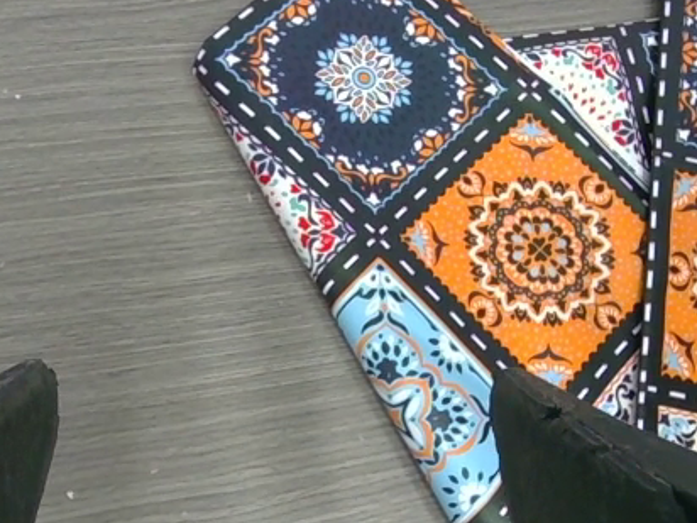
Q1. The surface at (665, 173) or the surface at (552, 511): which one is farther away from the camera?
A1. The surface at (665, 173).

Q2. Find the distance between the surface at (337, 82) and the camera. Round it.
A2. 36 cm.

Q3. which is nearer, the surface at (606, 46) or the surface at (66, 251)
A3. The surface at (66, 251).

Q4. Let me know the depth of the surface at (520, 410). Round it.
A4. 13 cm.

